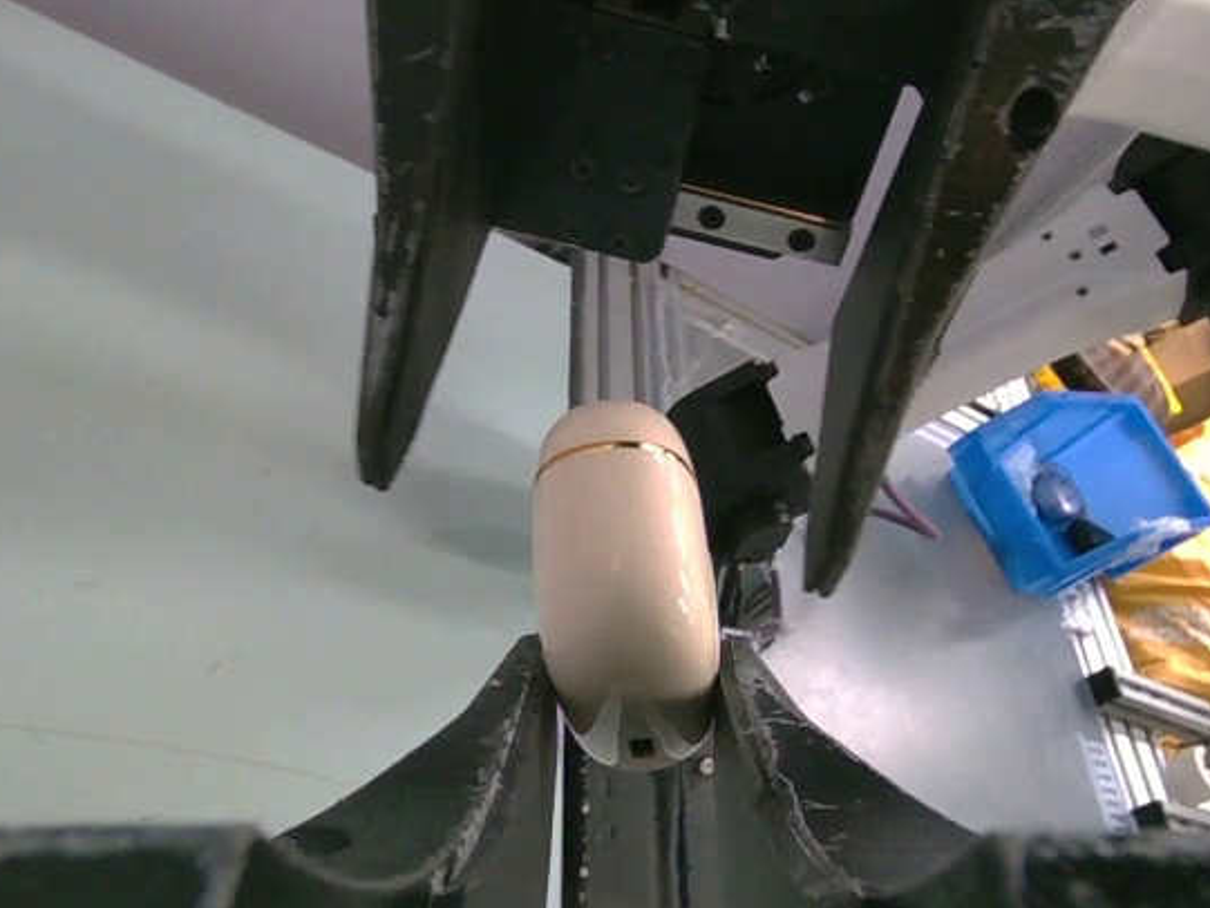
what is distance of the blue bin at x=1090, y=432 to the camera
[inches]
approx. 37.9 in
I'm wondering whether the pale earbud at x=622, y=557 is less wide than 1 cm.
no
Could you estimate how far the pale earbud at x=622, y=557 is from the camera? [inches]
approx. 4.4 in
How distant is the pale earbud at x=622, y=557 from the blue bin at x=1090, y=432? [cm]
approx. 96.6 cm
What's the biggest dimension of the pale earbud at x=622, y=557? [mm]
approx. 46 mm
